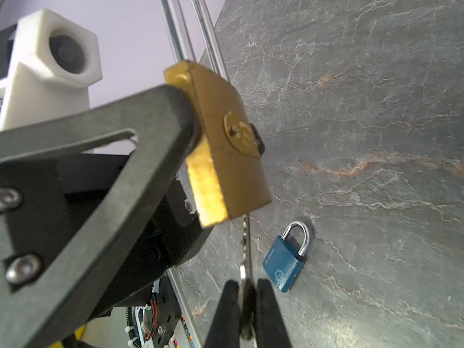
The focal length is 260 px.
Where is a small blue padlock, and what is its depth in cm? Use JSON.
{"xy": [283, 262], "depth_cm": 25.4}
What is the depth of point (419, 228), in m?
0.189
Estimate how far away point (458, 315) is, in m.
0.160
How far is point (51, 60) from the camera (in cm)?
12.8
